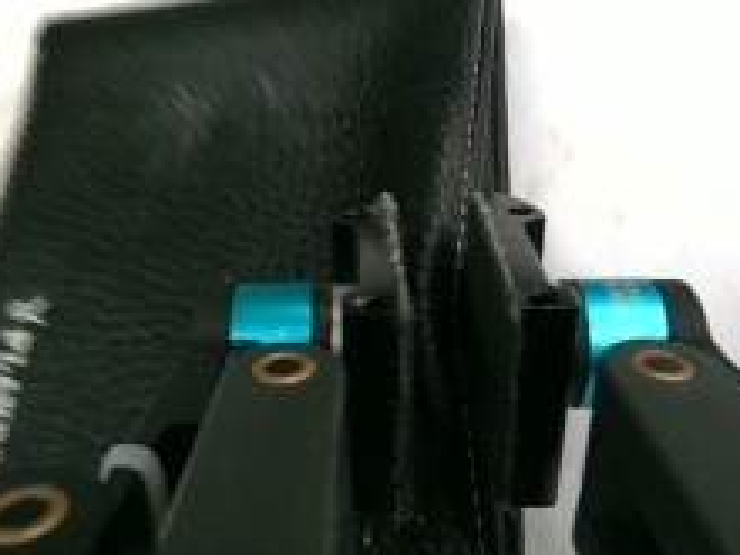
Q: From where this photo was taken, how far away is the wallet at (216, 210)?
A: 12.2 centimetres.
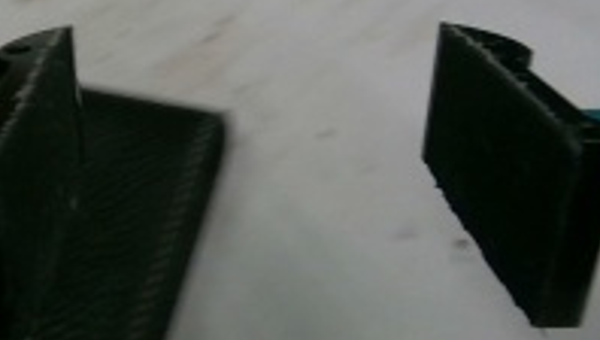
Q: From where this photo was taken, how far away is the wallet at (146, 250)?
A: 14.8 centimetres.
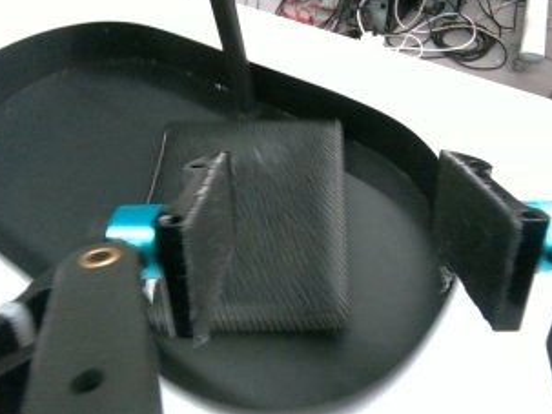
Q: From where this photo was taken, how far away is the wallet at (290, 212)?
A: 17.7 centimetres.
